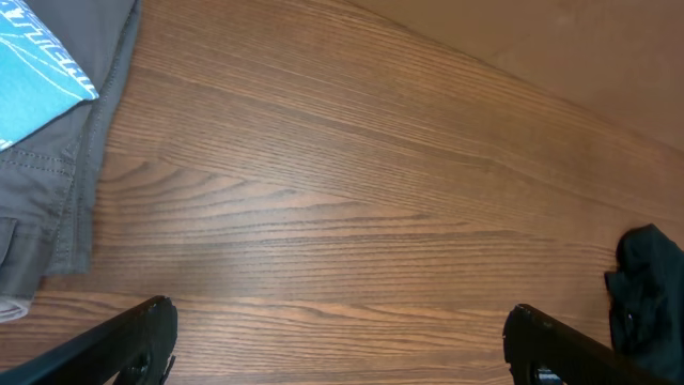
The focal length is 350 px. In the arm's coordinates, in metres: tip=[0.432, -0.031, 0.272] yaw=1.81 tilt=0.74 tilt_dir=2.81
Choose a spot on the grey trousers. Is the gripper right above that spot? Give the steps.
Grey trousers: pixel (50, 165)
Spot straight below the gripper: (217, 262)
Error right in the picture ≈ -0.121 m
Error up in the picture ≈ 0.070 m
Picture right, in the arm's axes = (cos(yaw), sin(yaw)) = (cos(1.81), sin(1.81)) = (-0.237, 0.972)
Picture up, in the arm's axes = (-sin(yaw), cos(yaw)) = (-0.972, -0.237)
Move = error right × picture right + error up × picture up = -0.121 × (-0.237, 0.972) + 0.070 × (-0.972, -0.237) = (-0.039, -0.134) m
Goal = tip + move = (0.432, -0.031) + (-0.039, -0.134) = (0.393, -0.165) m
Distance to move = √((-0.039)² + (-0.134)²) = 0.140 m
Lined up (within 0.02 m)? 0.140 ≥ 0.02, so no
